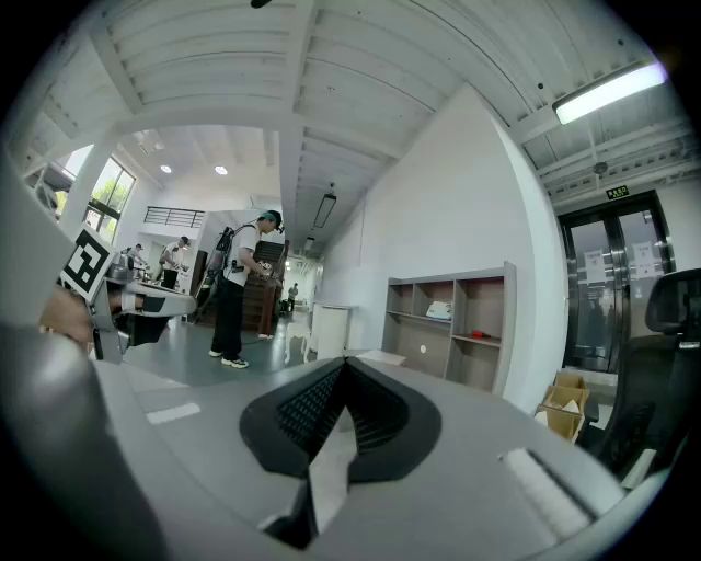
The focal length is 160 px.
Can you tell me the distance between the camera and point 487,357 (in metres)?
0.59

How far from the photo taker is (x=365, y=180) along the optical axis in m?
2.37

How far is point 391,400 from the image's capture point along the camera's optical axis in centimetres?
6.5

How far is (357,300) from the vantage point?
2268 mm

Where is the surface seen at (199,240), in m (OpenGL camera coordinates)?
(-2.803, 0.626, -2.463)

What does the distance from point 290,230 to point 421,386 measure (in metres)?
4.70

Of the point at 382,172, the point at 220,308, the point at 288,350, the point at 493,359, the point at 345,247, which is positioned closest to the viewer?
the point at 493,359

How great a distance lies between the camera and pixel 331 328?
5.678 ft

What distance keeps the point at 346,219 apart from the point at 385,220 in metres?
1.79

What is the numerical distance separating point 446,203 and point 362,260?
1.44m

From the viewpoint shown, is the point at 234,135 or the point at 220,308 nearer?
the point at 220,308

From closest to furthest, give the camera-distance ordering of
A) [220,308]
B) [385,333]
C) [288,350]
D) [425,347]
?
[425,347], [385,333], [220,308], [288,350]

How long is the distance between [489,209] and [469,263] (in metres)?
0.31

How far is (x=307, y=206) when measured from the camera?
3.31 metres

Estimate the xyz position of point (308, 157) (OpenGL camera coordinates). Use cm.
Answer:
(-56.3, 160.6, -197.9)

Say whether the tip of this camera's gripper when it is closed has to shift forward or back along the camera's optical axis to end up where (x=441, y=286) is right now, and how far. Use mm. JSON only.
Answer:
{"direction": "forward", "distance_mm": 858}

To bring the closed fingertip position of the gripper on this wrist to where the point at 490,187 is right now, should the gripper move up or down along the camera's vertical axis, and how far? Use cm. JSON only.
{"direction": "up", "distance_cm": 52.4}

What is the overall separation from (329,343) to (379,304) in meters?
0.70

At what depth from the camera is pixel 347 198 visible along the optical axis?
2.92 metres

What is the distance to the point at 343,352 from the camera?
1.17 m

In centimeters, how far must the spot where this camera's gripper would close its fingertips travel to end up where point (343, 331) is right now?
176.5

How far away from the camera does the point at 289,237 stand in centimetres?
433.6

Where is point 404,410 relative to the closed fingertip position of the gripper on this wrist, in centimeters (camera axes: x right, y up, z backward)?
(3.0, -0.4, 5.1)

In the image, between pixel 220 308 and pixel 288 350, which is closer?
pixel 220 308

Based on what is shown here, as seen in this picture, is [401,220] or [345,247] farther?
[345,247]

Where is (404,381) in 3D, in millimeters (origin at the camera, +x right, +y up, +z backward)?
(28, -55, -74)

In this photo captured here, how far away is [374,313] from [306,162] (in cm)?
224.2
